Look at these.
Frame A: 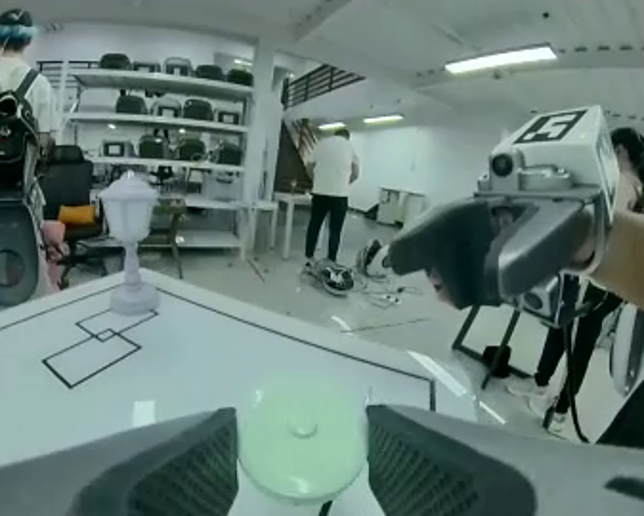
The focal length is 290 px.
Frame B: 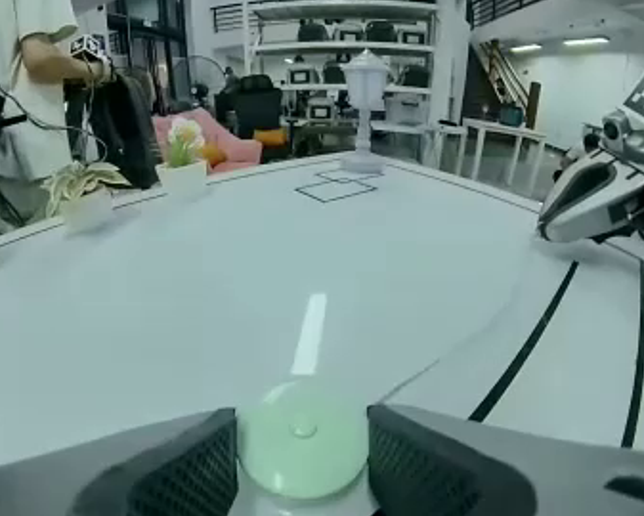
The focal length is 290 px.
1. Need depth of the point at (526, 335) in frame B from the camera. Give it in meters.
Approximately 0.17 metres.
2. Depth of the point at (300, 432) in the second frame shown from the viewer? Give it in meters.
Approximately 0.09 metres.
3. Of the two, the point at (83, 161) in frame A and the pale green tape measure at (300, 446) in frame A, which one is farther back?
The point at (83, 161) in frame A.
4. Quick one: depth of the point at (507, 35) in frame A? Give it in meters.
Approximately 2.41 metres.
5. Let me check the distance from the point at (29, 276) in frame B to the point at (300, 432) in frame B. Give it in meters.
Approximately 0.30 metres.
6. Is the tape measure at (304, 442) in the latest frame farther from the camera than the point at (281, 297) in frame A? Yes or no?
No.
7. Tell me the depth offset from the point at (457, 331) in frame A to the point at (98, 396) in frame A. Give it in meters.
Approximately -2.11 metres.
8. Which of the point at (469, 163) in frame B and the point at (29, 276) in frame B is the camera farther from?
The point at (469, 163) in frame B.
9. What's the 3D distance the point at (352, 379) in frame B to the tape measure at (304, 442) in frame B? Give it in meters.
Approximately 0.05 metres.
